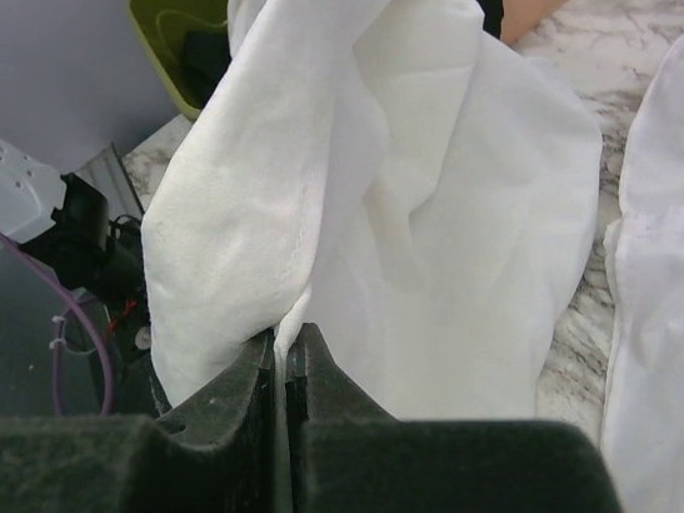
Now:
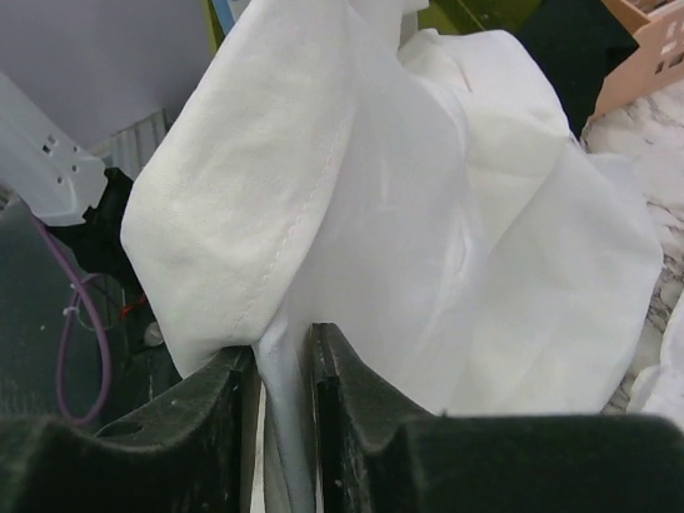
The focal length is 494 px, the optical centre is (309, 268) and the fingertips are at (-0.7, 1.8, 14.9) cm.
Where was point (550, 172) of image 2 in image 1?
[476, 57]
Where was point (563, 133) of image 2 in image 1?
[477, 14]
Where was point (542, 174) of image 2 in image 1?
[469, 62]
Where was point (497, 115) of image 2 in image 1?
[416, 14]
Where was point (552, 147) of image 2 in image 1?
[471, 30]
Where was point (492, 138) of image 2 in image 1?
[416, 35]
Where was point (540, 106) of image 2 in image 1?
out of view
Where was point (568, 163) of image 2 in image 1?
[490, 48]
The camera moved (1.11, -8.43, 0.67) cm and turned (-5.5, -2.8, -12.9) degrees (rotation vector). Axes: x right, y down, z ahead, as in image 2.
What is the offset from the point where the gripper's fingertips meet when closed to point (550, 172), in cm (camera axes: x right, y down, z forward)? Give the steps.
In image 1: (476, 57)
Lens distortion: small
Without the rotation = (476, 57) rotated by (5.5, 2.8, 12.9) degrees = (563, 43)
Parallax in y = 43 - 172 = -129 px
Pixels from centre = 43 - 268 = -225 px
Depth = (focal length * move down - pixels from centre * move ahead) / parallax = (494 * (-8.43) - (-225) * 0.67) / (-129) = (-4164.42 - (-150.75)) / (-129) = -4013.67 / (-129) = 31.1 cm
Right of the camera = (x - centre x) * depth / focal length = (550 - 309) * 31.1 / 494 = 15.2 cm
Down from the camera = (y - centre y) * depth / focal length = (172 - 268) * 31.1 / 494 = -6.0 cm
From the fingertips = (right, down, depth) - fingertips = (15.2, -6.0, 31.1) - (-0.7, 1.8, 14.9) = (15.9, -7.8, 16.2) cm
Would closing now pinch that exact spot? no
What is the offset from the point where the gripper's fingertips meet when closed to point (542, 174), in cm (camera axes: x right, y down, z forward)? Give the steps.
In image 1: (469, 62)
Lens distortion: small
Without the rotation = (469, 62) rotated by (5.5, 2.8, 12.9) degrees = (554, 47)
Parallax in y = 47 - 174 = -127 px
Pixels from centre = 47 - 268 = -221 px
Depth = (focal length * move down - pixels from centre * move ahead) / parallax = (494 * (-8.43) - (-221) * 0.67) / (-127) = (-4164.42 - (-148.07)) / (-127) = -4016.35 / (-127) = 31.6 cm
Right of the camera = (x - centre x) * depth / focal length = (542 - 309) * 31.6 / 494 = 14.9 cm
Down from the camera = (y - centre y) * depth / focal length = (174 - 268) * 31.6 / 494 = -6.0 cm
From the fingertips = (right, down, depth) - fingertips = (14.9, -6.0, 31.6) - (-0.7, 1.8, 14.9) = (15.6, -7.8, 16.7) cm
Would closing now pinch that exact spot? no
